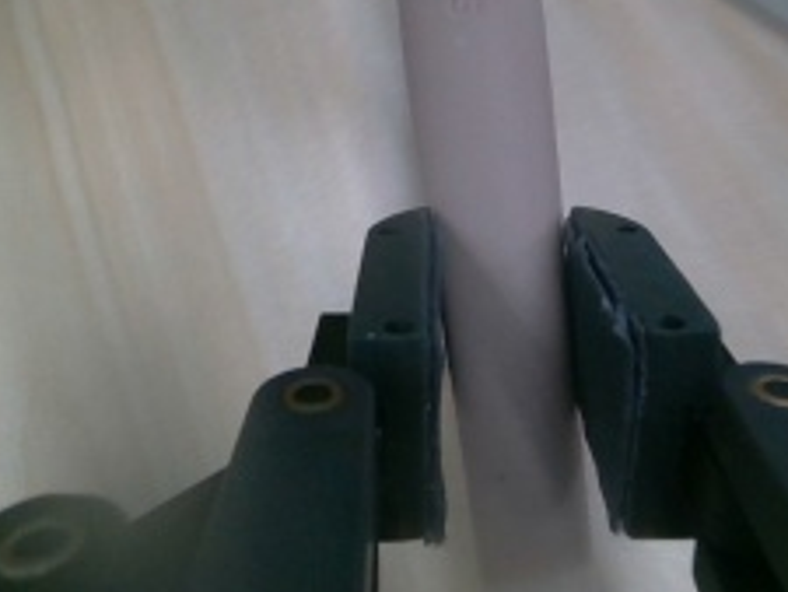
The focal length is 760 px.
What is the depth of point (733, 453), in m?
0.067
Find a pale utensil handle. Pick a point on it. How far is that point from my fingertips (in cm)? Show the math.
Where the fingertips would meet: pixel (492, 284), depth ≈ 11.2 cm
Pale utensil handle: pixel (488, 124), depth ≈ 9.5 cm
Ahead = object depth − fingertip depth = 9.5 − 11.2 = -1.7 cm
Right of the fingertips ≈ -0.2 cm
Down from the fingertips ≈ -2.1 cm
Straight-line distance = √(ahead² + right² + down²) = √((-1.7)² + (-0.2)² + (-2.1)²) = 2.7 cm
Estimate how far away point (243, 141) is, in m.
0.147
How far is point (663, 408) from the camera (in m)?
0.075
